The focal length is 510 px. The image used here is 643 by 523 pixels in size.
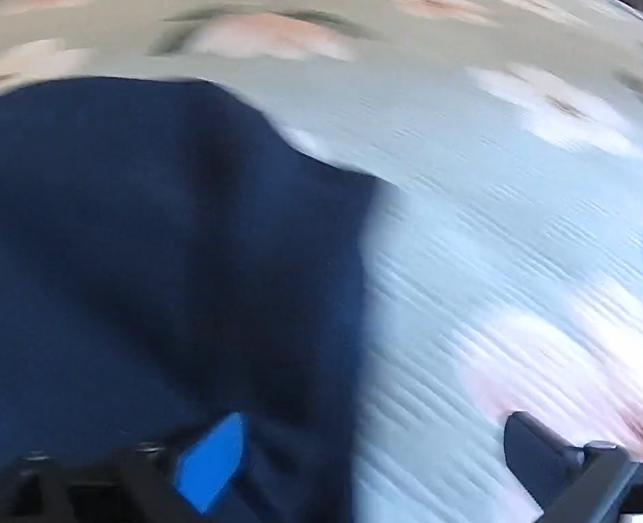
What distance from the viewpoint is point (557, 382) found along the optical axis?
27.6cm

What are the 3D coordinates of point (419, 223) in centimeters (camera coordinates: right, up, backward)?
(7.2, 2.9, -36.8)

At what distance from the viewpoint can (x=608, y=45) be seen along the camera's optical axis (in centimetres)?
85.4

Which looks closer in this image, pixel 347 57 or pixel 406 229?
pixel 406 229

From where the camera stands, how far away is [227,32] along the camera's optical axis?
614 mm

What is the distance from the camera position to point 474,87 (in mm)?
561

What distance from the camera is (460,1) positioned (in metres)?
0.862

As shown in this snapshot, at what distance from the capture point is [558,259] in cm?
35.6

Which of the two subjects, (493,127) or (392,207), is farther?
(493,127)

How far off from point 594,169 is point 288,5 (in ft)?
1.683

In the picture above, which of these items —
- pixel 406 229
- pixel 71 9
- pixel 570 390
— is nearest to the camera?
pixel 570 390

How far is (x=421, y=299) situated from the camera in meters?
0.312

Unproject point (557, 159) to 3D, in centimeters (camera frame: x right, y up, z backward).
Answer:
(23.6, 10.7, -46.7)

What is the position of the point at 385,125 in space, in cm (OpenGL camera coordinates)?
(5.8, 12.8, -46.5)

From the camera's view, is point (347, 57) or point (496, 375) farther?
point (347, 57)

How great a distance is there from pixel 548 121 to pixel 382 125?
0.214 meters

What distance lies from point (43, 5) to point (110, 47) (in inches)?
12.87

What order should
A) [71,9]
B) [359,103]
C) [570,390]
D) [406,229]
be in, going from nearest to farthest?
[570,390], [406,229], [359,103], [71,9]

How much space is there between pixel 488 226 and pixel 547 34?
64.6cm

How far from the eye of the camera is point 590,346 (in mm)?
299

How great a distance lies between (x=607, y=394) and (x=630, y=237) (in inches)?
7.39

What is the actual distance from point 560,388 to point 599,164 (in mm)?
313

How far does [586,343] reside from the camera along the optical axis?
301 millimetres
